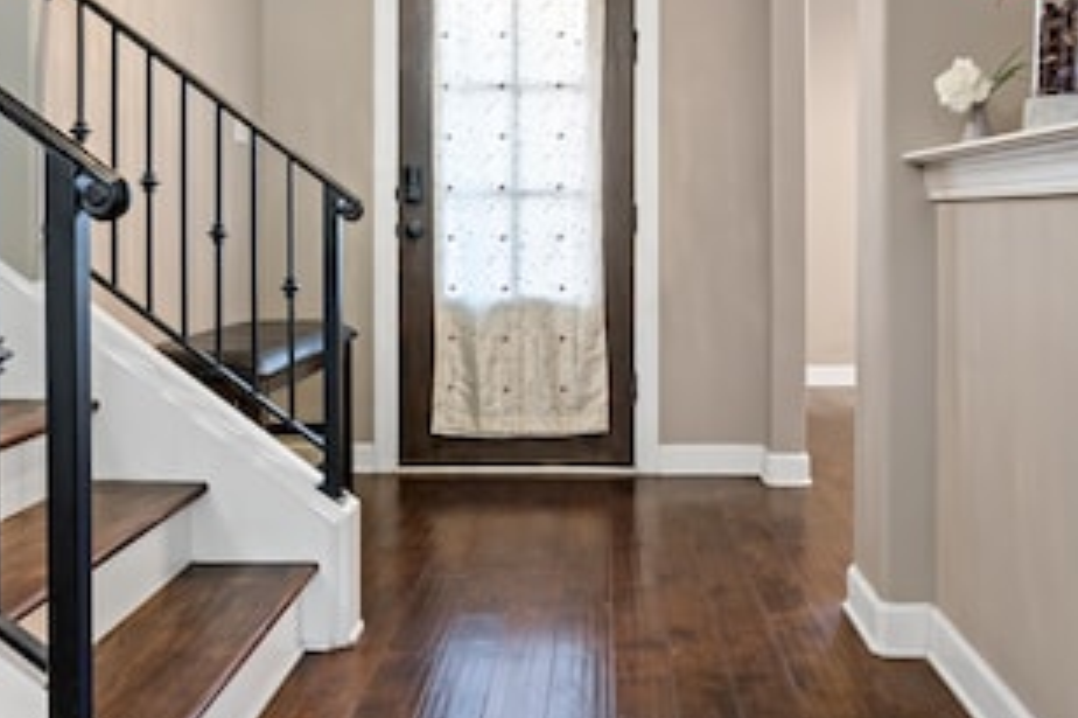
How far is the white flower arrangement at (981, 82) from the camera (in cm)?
244.5
